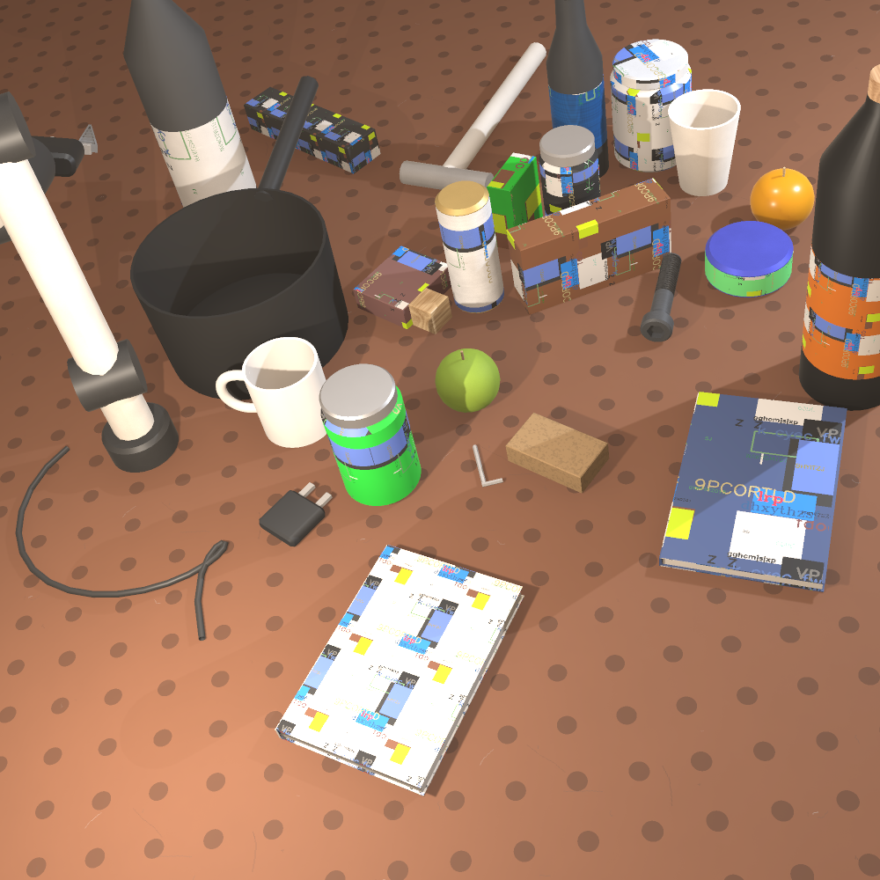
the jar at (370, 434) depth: 0.97 meters
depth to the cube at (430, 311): 1.17 meters
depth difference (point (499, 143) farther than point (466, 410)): 0.31 meters
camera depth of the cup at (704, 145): 1.21 meters
